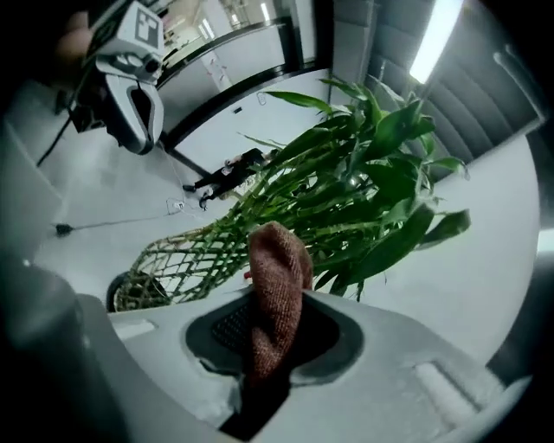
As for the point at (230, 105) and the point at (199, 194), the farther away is the point at (199, 194).
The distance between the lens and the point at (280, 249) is 0.09 meters.
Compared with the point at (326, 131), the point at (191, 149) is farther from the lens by 1.75 meters.
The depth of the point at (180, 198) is 1.81 meters.
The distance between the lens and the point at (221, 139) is 2.16 meters.
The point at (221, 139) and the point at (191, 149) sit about 0.59 meters from each other.
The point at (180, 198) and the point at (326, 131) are 2.31 meters apart.
